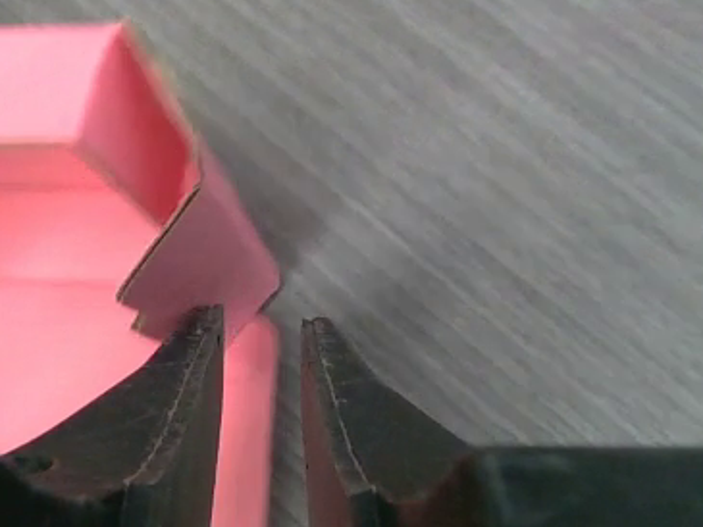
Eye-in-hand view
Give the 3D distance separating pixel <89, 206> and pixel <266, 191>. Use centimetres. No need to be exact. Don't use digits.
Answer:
Five centimetres
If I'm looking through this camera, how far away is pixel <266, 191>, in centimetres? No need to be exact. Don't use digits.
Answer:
Nineteen centimetres
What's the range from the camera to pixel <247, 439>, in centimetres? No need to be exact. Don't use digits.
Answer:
Eighteen centimetres
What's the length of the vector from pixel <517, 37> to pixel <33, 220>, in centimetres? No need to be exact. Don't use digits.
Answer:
Thirteen centimetres
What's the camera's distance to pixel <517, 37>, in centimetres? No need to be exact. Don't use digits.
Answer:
Nineteen centimetres
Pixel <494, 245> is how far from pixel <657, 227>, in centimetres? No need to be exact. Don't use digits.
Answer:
Four centimetres
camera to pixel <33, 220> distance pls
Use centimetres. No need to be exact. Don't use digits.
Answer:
Nineteen centimetres
